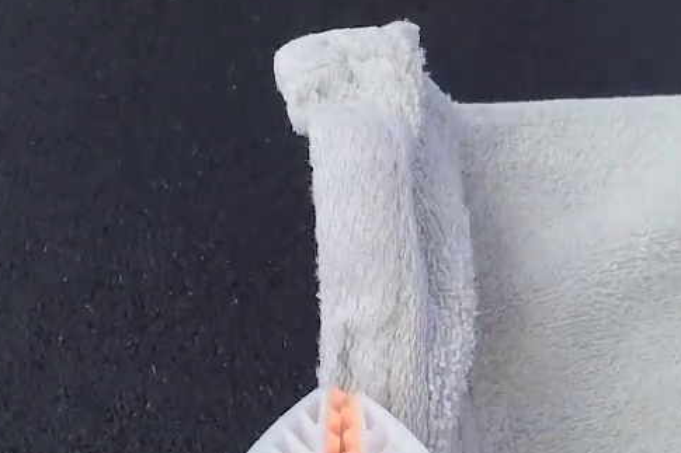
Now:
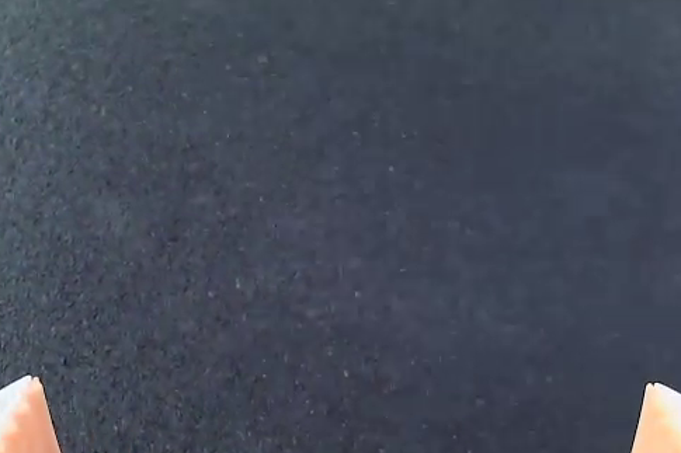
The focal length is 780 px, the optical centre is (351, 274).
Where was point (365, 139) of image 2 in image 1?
[104, 311]
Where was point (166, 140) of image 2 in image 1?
out of view
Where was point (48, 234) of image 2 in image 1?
out of view
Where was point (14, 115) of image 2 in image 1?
out of view
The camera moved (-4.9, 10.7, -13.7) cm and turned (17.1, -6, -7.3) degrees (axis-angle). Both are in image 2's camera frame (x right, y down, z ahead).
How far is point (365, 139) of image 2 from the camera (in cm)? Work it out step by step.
In image 1: (104, 311)
Lens distortion: too large to triangulate
Depth: about 30.5 cm
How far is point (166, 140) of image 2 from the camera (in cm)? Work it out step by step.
In image 1: out of view, so can't triangulate
Depth: about 29.0 cm
